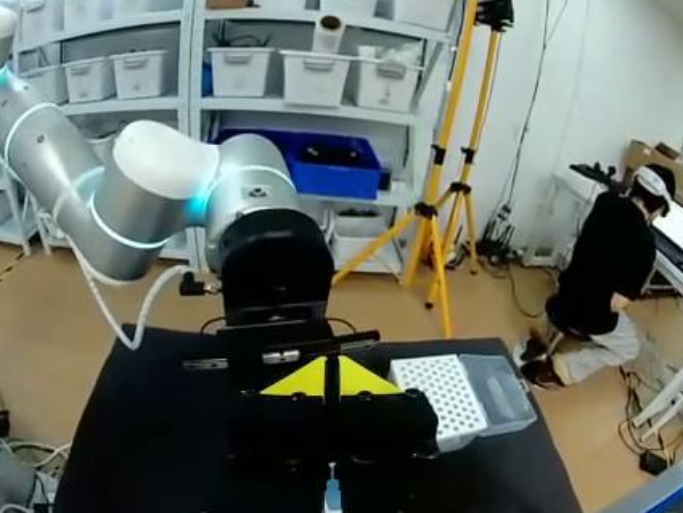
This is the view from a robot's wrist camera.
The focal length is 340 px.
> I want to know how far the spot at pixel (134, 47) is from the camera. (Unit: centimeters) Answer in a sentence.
The camera is separated from the spot at pixel (134, 47) by 144cm.
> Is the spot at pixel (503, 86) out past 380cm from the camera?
No.
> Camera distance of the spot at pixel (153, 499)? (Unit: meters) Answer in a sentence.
From the viewpoint of this photo, the spot at pixel (153, 499) is 0.28m away.
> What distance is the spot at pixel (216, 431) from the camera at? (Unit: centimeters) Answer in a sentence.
The spot at pixel (216, 431) lies at roughly 38cm from the camera.
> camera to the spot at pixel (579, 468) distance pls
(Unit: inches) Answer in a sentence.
From the lens, the spot at pixel (579, 468) is about 38in away.
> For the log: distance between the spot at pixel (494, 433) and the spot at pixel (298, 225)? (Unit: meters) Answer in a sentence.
A string stretched from the spot at pixel (494, 433) to the spot at pixel (298, 225) would measure 0.40m.
